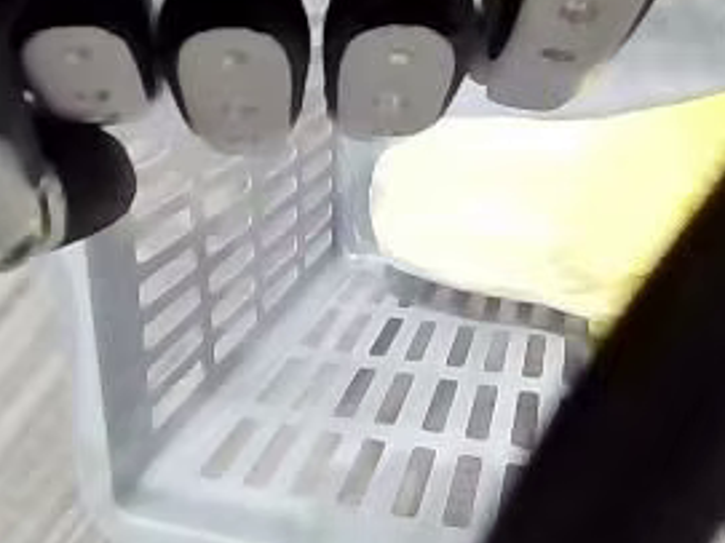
<question>how far away is the grey slotted basket at (314,437) from the spot at (129,260)
Roughly is fine.</question>
<answer>~4 inches</answer>
<question>What's the distance from my viewpoint to the spot at (121,349)? Roughly is fine.</question>
<answer>~9 inches</answer>
<question>What's nearer the camera in this picture, the spot at (60,370) or the grey slotted basket at (314,437)?</question>
<answer>The grey slotted basket at (314,437)</answer>
